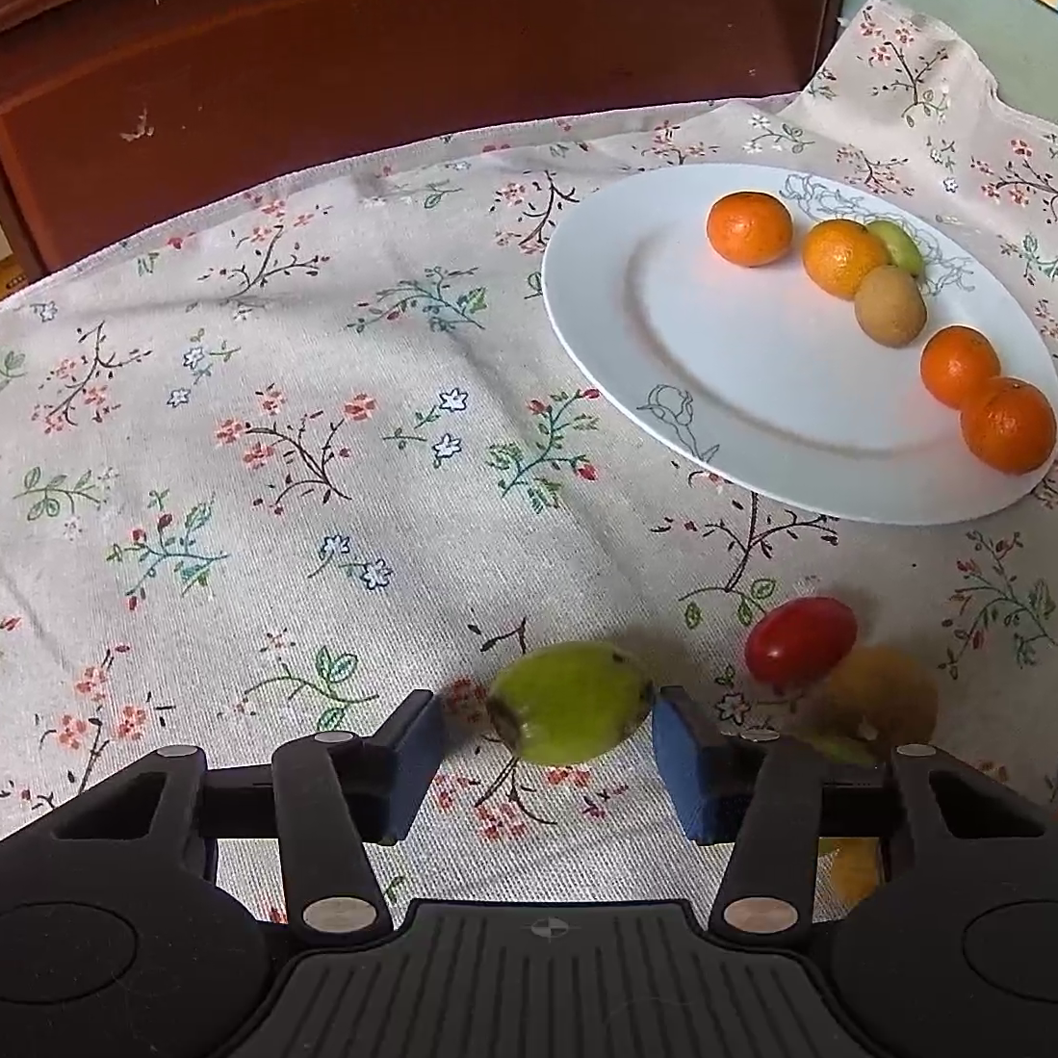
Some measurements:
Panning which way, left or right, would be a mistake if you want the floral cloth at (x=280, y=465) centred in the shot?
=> right
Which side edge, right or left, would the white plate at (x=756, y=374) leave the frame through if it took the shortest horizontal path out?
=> right
